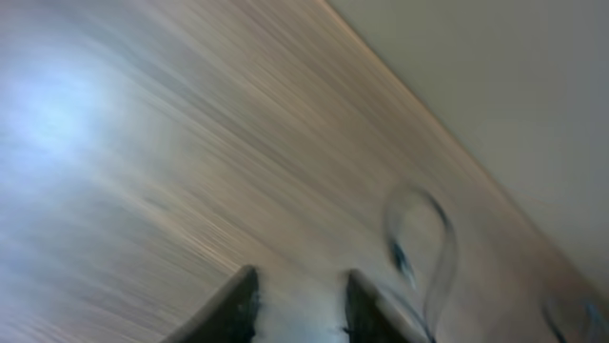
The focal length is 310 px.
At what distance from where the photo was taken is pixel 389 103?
0.49 metres

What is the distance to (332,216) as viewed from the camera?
1.398ft

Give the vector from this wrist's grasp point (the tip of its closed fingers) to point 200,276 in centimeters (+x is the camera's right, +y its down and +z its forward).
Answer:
(-11.7, 8.4, 25.1)

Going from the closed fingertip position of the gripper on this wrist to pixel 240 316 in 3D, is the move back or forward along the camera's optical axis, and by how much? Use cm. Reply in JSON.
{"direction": "back", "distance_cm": 2.8}

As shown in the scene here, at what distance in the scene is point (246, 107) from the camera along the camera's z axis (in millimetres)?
390

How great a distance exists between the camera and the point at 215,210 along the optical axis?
0.36m

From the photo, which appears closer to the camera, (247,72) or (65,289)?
(65,289)

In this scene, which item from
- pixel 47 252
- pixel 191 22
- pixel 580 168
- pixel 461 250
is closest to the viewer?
pixel 47 252

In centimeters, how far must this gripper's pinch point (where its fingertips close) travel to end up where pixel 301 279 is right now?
32.0

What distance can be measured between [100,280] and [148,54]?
0.25 metres

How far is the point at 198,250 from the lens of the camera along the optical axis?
348mm

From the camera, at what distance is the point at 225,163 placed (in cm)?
37.1

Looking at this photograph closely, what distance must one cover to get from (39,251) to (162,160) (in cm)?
13.8

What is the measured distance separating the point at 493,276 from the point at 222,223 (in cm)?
49.7

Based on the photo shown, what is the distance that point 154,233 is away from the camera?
33.1 cm

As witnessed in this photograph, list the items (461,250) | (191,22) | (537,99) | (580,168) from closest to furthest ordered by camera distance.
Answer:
(191,22) < (537,99) < (580,168) < (461,250)

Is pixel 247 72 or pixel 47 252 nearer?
pixel 47 252

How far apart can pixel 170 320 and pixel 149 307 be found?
2.7 centimetres

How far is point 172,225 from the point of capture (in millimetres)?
340

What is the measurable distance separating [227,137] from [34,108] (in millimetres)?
188

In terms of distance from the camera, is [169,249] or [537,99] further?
[537,99]

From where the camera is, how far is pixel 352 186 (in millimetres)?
445

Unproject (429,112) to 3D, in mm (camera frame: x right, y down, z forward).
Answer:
(212, -101, 523)

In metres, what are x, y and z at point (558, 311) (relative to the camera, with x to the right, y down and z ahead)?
(0.522, 0.286, 0.630)

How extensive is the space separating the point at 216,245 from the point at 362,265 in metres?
0.21

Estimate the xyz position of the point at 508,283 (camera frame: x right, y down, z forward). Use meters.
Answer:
(0.381, 0.208, 0.572)

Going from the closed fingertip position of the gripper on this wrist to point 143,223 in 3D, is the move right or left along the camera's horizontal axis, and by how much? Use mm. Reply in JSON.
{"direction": "left", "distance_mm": 172}
